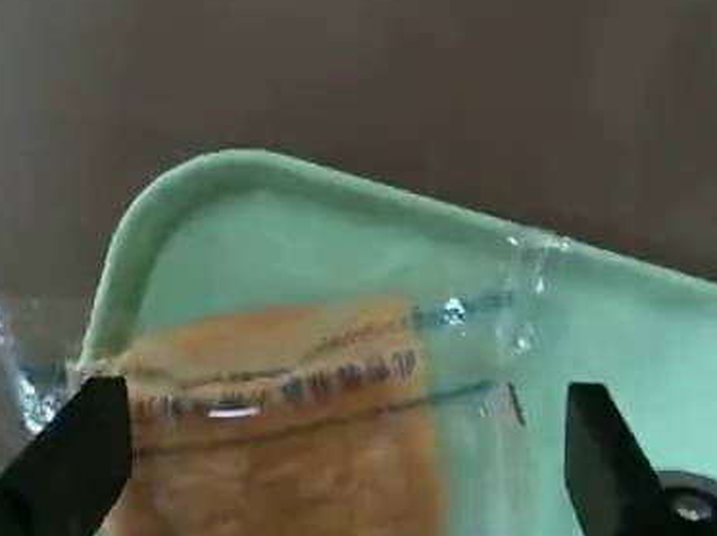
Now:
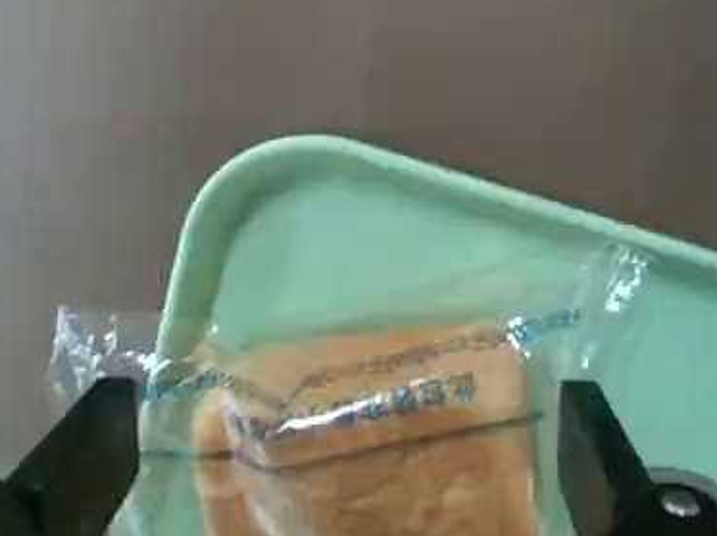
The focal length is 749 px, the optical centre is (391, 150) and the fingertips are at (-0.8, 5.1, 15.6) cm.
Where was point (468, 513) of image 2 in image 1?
[379, 486]
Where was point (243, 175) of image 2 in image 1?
[176, 185]
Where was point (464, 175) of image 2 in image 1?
[387, 185]
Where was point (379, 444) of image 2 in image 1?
[294, 425]
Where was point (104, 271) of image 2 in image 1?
[24, 270]
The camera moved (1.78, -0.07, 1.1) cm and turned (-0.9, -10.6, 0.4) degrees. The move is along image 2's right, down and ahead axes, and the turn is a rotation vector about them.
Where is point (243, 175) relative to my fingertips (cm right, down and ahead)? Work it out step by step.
Match in image 1: (176, 185)
Lens distortion: small
Without the rotation = (176, 185) rotated by (0.9, 10.6, -0.4) degrees = (320, 173)
Shift in x = 320 − 243 = 77 px
Pixels from centre = 320 − 391 = -71 px
Depth = (focal length × move right − pixels from centre × move ahead) / shift = (749 × 1.78 − (-71) × 1.1) / 77 = (1333.22 − (-78.1)) / 77 = 1411.32 / 77 = 18.3 cm
Right of the camera = (x − centre x) × depth / focal length = (243 − 391) × 18.3 / 749 = -3.6 cm
Down from the camera = (y − centre y) × depth / focal length = (175 − 150) × 18.3 / 749 = 0.6 cm
From the fingertips = (right, down, depth) − fingertips = (-3.6, 0.6, 18.3) − (-0.8, 5.1, 15.6) = (-2.8, -4.5, 2.7) cm
Would closing now pinch that exact spot? no
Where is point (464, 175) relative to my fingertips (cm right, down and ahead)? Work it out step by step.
Match in image 1: (387, 185)
Lens distortion: small
Without the rotation = (387, 185) rotated by (0.9, 10.6, -0.4) degrees = (527, 173)
Shift in x = 527 − 464 = 63 px
Pixels from centre = 527 − 391 = 136 px
Depth = (focal length × move right − pixels from centre × move ahead) / shift = (749 × 1.78 − 136 × 1.1) / 63 = (1333.22 − 149.6) / 63 = 1183.62 / 63 = 18.8 cm
Right of the camera = (x − centre x) × depth / focal length = (464 − 391) × 18.8 / 749 = 1.8 cm
Down from the camera = (y − centre y) × depth / focal length = (175 − 150) × 18.8 / 749 = 0.6 cm
From the fingertips = (right, down, depth) − fingertips = (1.8, 0.6, 18.8) − (-0.8, 5.1, 15.6) = (2.6, -4.5, 3.2) cm
Would closing now pinch that exact spot? no
